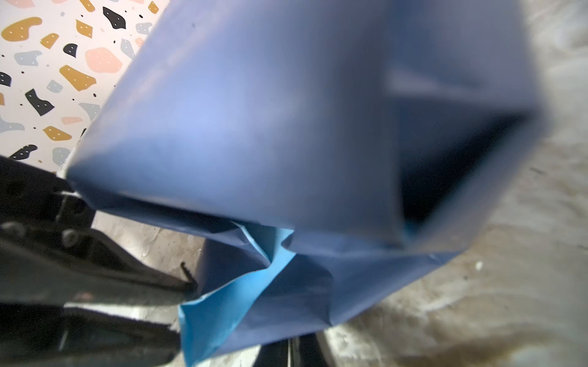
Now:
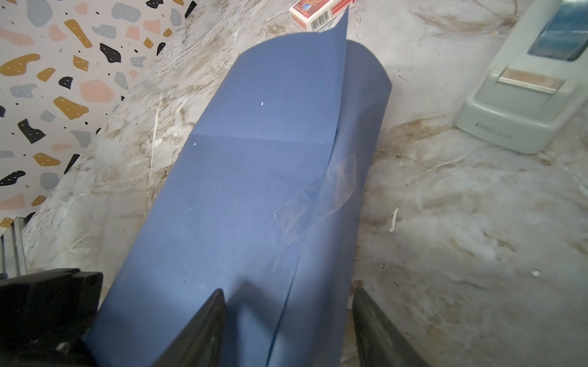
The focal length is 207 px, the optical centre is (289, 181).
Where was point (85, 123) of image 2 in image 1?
[94, 95]
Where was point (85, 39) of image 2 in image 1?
[87, 2]
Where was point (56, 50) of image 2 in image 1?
[58, 14]
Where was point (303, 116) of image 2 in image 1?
out of view
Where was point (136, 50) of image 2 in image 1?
[141, 16]
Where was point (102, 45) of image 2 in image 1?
[105, 9]
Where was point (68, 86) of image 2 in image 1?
[73, 54]
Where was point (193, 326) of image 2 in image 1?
on the gripper
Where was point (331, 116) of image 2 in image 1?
out of view
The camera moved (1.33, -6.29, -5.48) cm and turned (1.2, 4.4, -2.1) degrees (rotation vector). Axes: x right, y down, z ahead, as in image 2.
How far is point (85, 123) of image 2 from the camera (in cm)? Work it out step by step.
Same point in image 1: (94, 95)
Lens distortion: small
Corrected for the turn = (94, 95) rotated by (-1.2, -4.4, 2.1) degrees = (67, 86)
Disparity in y = 86 - 123 = -37 px
Pixels from centre = 86 - 181 = -95 px
Depth = (focal length * move down - pixels from centre * move ahead) / disparity = (207 * (-6.29) - (-95) * (-5.48)) / (-37) = (-1302.03 - 520.6) / (-37) = -1822.63 / (-37) = 49.3 cm
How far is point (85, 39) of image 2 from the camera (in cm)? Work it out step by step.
Same point in image 1: (87, 2)
Lens distortion: small, but non-square pixels can throw off triangulation
Depth: about 46.2 cm
